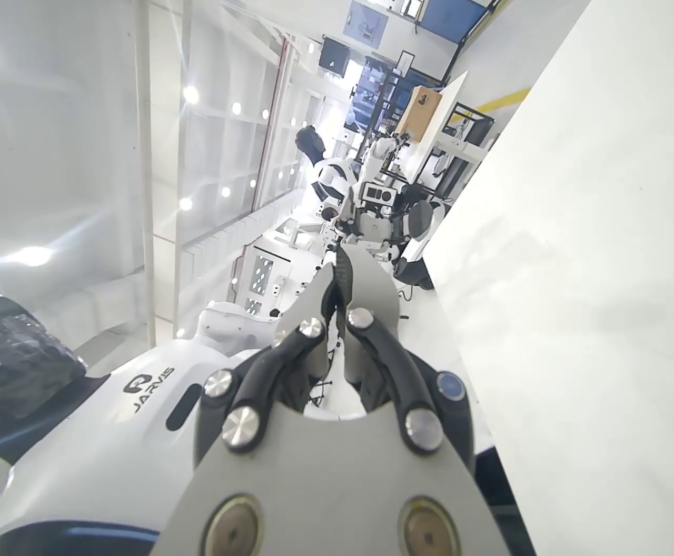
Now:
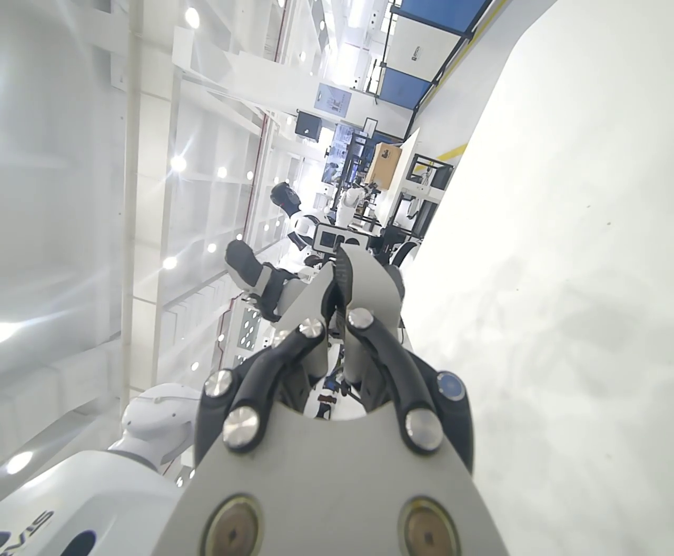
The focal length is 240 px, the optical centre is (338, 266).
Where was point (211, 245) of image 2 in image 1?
[225, 189]
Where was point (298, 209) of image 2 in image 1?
[322, 157]
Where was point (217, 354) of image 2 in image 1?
[231, 295]
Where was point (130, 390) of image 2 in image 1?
[156, 318]
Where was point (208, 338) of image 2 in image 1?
[223, 279]
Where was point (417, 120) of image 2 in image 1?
[461, 58]
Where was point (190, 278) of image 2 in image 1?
[205, 221]
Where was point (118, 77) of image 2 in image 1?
out of view
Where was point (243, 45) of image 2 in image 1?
out of view
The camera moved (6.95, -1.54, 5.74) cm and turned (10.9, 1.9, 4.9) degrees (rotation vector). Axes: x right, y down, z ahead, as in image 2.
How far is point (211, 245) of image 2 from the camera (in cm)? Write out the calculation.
In image 1: (225, 189)
Lens distortion: small
With the camera's turn undone = (225, 189) rotated by (-10.9, -1.9, -4.9) degrees = (215, 246)
Shift in x = 215 - 211 = 4 px, too small to triangulate
Estimated depth ≈ 507.0 cm
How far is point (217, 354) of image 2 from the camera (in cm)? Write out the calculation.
In image 1: (231, 295)
Lens distortion: small
With the camera's turn undone = (231, 295) rotated by (-10.9, -1.9, -4.9) degrees = (221, 354)
Shift in x = 221 - 217 = 4 px, too small to triangulate
Estimated depth ≈ 579.0 cm
